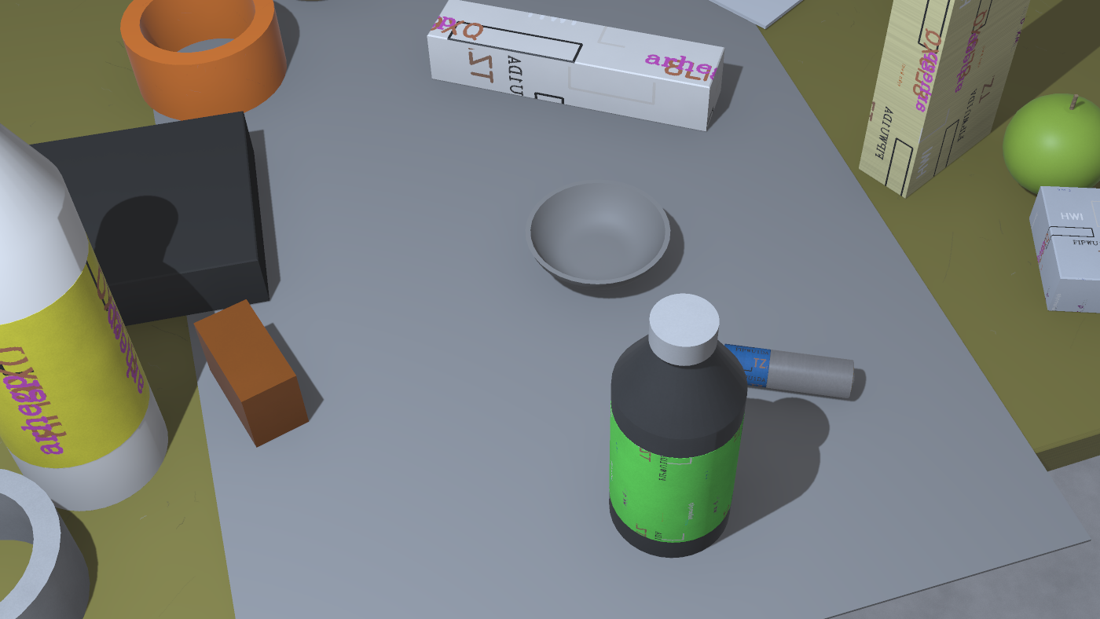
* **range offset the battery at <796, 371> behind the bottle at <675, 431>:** 13 centimeters
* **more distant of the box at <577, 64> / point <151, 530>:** the box at <577, 64>
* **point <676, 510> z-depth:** 63 centimeters
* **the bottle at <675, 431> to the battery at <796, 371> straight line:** 15 centimeters
